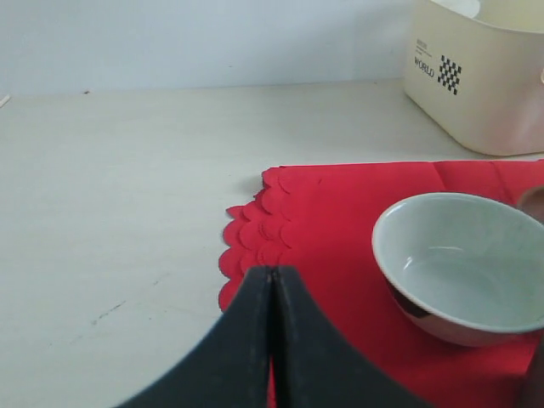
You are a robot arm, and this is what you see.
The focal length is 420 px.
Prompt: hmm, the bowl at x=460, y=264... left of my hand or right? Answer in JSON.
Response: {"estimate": "right"}

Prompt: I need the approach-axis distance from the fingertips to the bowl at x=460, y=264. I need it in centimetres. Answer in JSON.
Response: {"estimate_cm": 19.2}

